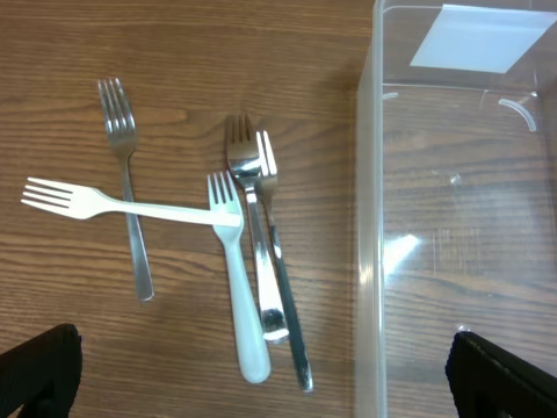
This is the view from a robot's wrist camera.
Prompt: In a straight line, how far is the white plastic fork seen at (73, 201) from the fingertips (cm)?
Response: roughly 26.5 cm

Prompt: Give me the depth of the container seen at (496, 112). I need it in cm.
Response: roughly 32.9 cm

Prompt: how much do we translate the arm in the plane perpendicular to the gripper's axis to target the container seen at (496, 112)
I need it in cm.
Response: right 20.2 cm, then up 0.5 cm

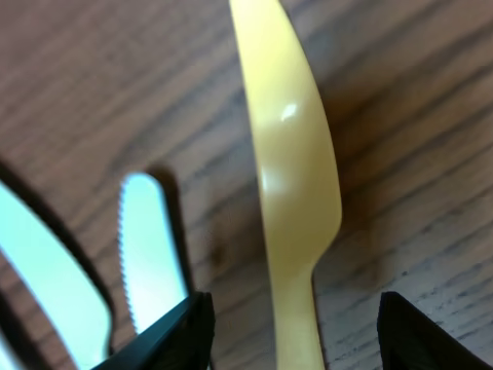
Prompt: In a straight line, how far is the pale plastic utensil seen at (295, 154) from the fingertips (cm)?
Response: roughly 4.3 cm

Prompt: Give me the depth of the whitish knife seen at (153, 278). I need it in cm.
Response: roughly 10.7 cm

